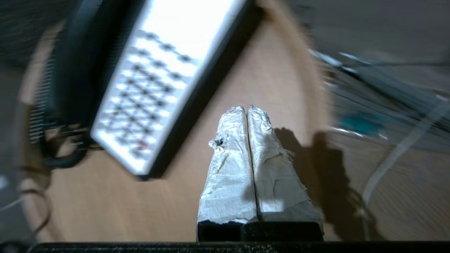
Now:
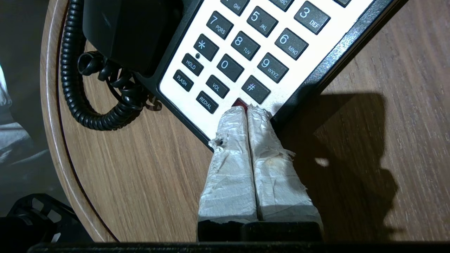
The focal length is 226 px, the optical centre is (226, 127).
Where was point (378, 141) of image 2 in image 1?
hidden
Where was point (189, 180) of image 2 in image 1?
[120, 197]
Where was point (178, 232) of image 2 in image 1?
[116, 240]
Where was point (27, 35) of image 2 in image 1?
[6, 101]
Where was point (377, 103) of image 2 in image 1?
hidden
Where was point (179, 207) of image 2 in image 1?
[115, 219]
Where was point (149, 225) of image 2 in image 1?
[95, 239]
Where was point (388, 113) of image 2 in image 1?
hidden
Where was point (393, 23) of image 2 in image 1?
[221, 86]
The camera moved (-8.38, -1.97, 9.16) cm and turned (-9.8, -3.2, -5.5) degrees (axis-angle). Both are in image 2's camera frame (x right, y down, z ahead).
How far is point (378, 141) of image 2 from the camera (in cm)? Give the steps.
In image 1: hidden, so can't triangulate
Depth by eye ≈ 14.1 cm
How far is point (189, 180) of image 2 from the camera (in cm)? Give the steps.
In image 1: (120, 197)
Lens distortion: small
Without the rotation = (120, 197) rotated by (9.8, 3.2, 5.5) degrees = (134, 146)
Parallax in x = 134 - 189 = -55 px
Pixels from centre = 134 - 226 = -92 px
Depth = (focal length * move right - pixels from centre * move ahead) / parallax = (226 * (-8.38) - (-92) * 9.16) / (-55) = (-1893.88 - (-842.72)) / (-55) = -1051.16 / (-55) = 19.1 cm
